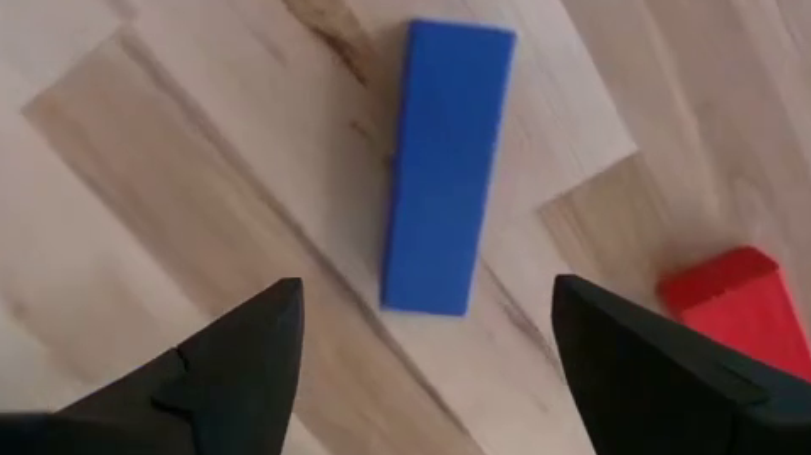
To carry the red block @ (739, 310) over to the purple bar @ (447, 166), should the arm head toward the right side of the frame? Return JSON.
Answer:
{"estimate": "no"}
Should a hand pushing the red block @ (739, 310) toward the gripper rest on its right side, camera's view? Return JSON.
Answer:
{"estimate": "yes"}
